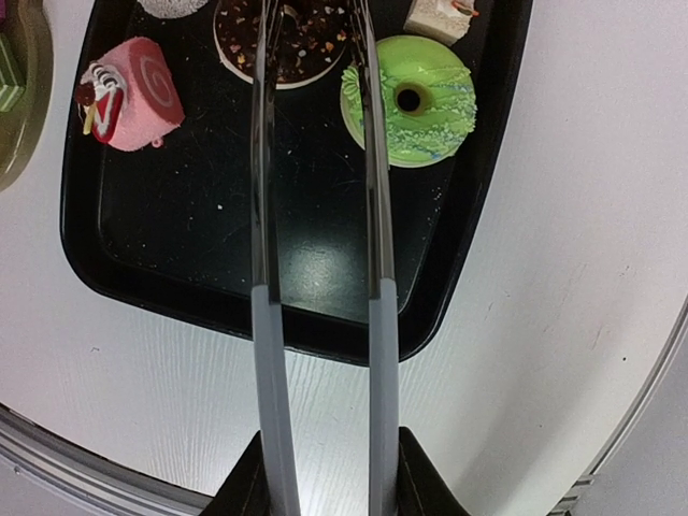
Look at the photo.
If I crop a thin strip at a time from the right side, which of the green doughnut @ (x=428, y=94) or the pink roll cake @ (x=152, y=113) stays in the picture longer?
(a) the green doughnut
(b) the pink roll cake
(b) the pink roll cake
Would a line sliding down from the top of the photo reach the chocolate doughnut @ (x=314, y=34) before the pink roll cake @ (x=152, y=113)?
(a) no
(b) yes
(b) yes
Would the right arm have the shorter reach to the black tray @ (x=156, y=237), if arms stood at the photo's left and right edges?
(a) yes
(b) no
(b) no
Someone who gets it wrong says the white cake @ (x=438, y=20) is on which side of the gripper in the camera view, right or left?
(a) right
(b) left
(b) left
